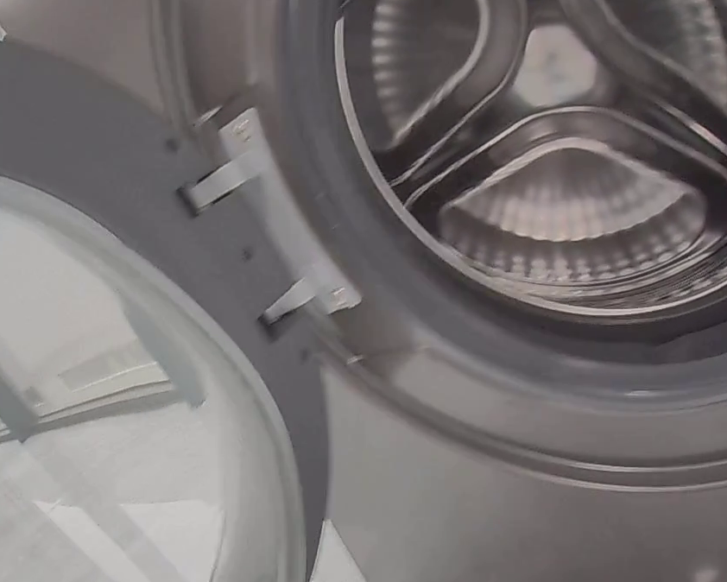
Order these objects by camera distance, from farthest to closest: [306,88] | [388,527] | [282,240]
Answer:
1. [388,527]
2. [282,240]
3. [306,88]

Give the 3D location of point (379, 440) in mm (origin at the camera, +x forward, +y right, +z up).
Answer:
(321, 15, -106)

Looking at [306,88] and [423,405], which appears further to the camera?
[423,405]

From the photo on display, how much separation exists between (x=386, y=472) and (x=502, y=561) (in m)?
0.135

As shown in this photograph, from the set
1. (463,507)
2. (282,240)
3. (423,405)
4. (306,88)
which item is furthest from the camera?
(463,507)

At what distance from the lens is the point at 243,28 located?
215mm

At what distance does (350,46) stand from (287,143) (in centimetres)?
5.9

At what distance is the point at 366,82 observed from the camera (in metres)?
0.247

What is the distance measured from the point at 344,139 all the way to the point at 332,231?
1.88 inches

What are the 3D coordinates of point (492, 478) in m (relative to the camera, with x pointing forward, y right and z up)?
(0.308, 0.097, -0.125)

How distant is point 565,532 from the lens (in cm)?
31.0

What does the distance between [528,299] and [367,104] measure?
162 mm

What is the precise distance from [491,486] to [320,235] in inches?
8.33

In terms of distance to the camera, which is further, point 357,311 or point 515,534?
point 515,534

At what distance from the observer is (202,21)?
22.1cm

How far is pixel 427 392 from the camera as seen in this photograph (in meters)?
0.287

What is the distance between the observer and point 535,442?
0.926 ft

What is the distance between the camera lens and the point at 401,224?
27.4cm

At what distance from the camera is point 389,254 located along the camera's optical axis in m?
0.262

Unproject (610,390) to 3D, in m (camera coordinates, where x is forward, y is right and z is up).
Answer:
(0.258, 0.145, -0.048)

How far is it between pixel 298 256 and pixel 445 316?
0.090 metres

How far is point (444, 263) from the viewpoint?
29.8cm

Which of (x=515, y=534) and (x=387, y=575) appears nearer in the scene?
(x=515, y=534)
